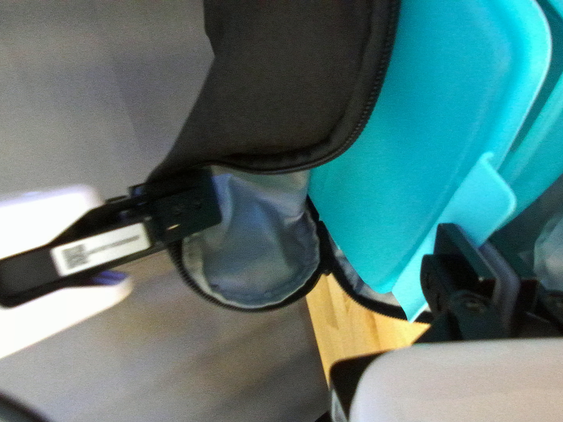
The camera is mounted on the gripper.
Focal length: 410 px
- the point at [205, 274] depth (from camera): 23.5 centimetres
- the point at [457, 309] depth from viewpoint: 10.9 centimetres
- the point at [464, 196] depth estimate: 13.9 centimetres
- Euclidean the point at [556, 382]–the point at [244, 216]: 20.0 centimetres
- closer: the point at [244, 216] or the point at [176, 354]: The point at [244, 216]
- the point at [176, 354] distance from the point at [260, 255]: 47.5 centimetres
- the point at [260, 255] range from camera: 25.3 centimetres
